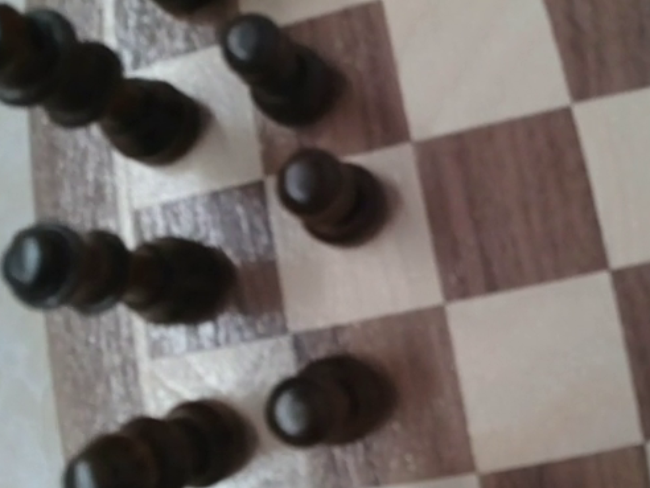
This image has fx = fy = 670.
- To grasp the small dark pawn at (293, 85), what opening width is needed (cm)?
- 1.3 centimetres.
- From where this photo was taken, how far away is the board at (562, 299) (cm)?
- 11.4 centimetres.
